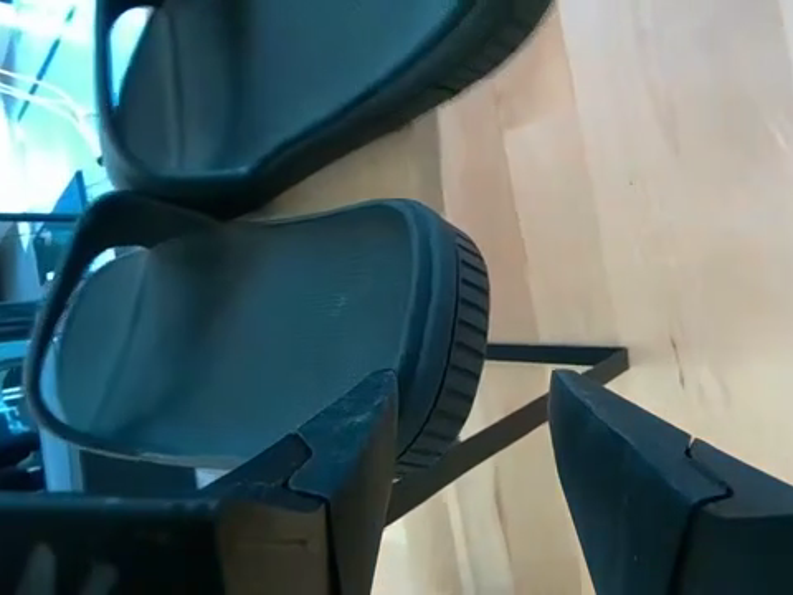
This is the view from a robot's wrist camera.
Question: lateral offset of the black slide heels at column 266, row 337 from the gripper fingers? Reply in plain English.
Answer: Roughly 0.057 m left for the black slide heels at column 266, row 337.

Question: what is distance of the black slide heels at column 266, row 337 to the camera
Answer in a sentence.
Answer: The depth is 0.157 m.

